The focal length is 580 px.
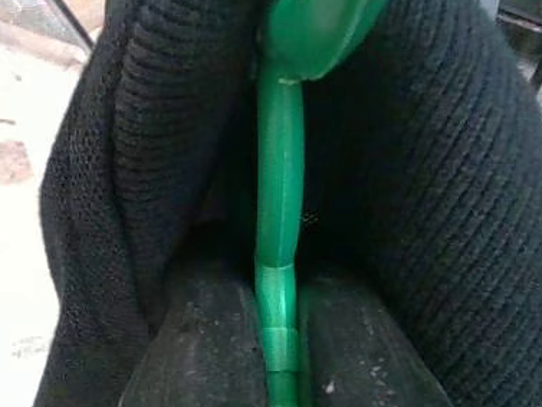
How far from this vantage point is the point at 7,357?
84.6 centimetres

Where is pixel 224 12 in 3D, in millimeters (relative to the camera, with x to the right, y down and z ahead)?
(-5, -20, 62)

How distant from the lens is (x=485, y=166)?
6.8 cm

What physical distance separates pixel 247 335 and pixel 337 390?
0.012 meters

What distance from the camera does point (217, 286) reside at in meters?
0.073

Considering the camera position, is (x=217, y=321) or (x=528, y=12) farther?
(x=528, y=12)

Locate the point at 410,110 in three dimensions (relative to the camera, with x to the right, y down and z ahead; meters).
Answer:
(0.016, -0.010, 0.068)

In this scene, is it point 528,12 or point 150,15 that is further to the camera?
point 528,12

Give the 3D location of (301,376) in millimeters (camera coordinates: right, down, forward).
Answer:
(4, 21, 69)

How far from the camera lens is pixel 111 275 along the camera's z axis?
0.082 meters

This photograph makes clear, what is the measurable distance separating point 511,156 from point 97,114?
0.048 metres

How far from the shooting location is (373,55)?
6.8 centimetres

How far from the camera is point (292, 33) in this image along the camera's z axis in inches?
2.42

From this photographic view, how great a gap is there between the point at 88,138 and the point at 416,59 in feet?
0.129

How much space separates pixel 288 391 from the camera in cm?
6.8

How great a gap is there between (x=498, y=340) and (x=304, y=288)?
0.024 m

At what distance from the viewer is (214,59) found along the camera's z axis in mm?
65

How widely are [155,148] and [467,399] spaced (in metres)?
0.050

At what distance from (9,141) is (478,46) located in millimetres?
1140

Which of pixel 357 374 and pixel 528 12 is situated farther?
pixel 528 12

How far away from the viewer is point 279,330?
0.235 ft
